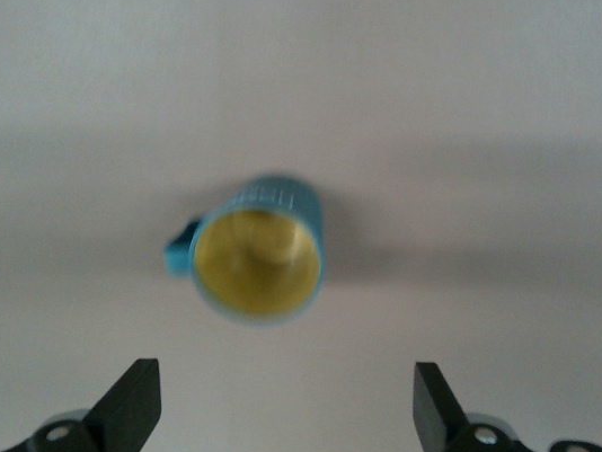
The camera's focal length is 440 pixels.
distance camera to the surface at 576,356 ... 384 mm.
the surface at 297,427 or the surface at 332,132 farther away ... The surface at 297,427.
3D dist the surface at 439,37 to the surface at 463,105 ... 53 mm.
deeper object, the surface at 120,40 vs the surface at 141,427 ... The surface at 120,40.
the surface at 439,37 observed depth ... 307 mm.
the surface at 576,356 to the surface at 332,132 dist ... 298 mm.
